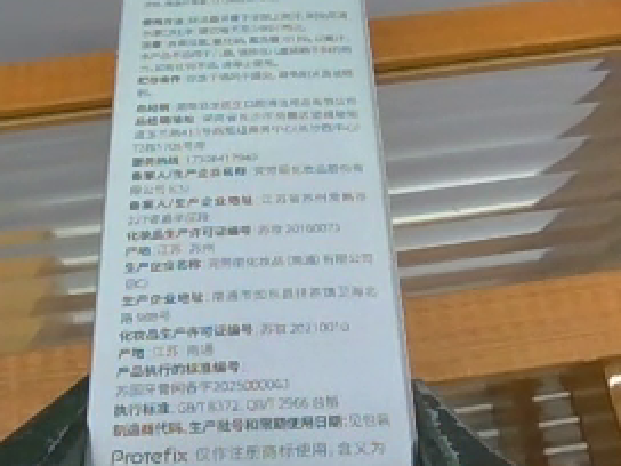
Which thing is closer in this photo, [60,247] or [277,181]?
[277,181]

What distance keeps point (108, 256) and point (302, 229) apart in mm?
28

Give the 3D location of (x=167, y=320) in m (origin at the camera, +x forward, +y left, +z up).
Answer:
(0.124, 0.020, -0.012)

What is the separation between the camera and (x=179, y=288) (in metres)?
0.126

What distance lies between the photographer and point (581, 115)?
226 millimetres

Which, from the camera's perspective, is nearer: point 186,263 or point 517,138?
point 186,263

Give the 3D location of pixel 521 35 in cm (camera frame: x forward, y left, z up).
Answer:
(23.4, -5.5, 5.2)

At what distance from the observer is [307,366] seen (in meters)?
0.119

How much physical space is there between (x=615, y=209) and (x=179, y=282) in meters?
0.126

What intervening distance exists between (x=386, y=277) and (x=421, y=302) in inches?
2.69

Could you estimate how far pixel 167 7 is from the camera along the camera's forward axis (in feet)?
0.507

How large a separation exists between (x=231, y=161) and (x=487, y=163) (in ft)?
0.323

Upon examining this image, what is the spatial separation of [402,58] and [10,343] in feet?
0.391

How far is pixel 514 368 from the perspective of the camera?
187mm

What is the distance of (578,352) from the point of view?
0.189m

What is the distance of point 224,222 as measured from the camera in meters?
0.132

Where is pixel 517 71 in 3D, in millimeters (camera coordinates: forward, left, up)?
(232, -54, 42)

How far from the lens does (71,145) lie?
0.223m

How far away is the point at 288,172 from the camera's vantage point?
0.446ft

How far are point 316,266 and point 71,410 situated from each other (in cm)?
3.9

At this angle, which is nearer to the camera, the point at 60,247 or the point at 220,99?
the point at 220,99
